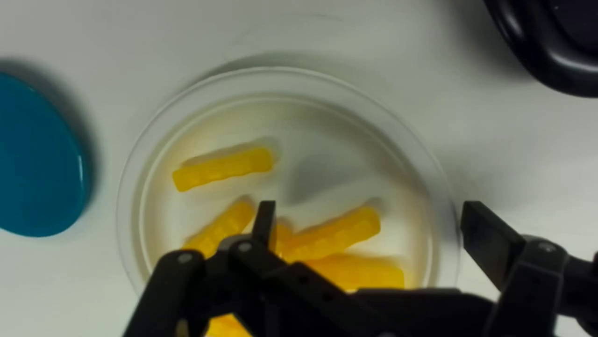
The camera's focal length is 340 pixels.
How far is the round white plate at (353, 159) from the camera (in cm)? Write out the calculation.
Physical size ≈ 16.4 cm
Opposite edges: (120, 182), (442, 175)
Apparent size = sqrt((442 - 120)^2 + (182 - 175)^2) = 322 px
Distance from the camera = focal length * physical size / apparent size = 340 * 16.4 / 322 = 17.3 cm
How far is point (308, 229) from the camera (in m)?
0.181
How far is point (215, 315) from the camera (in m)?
0.116
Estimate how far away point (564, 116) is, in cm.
14.9
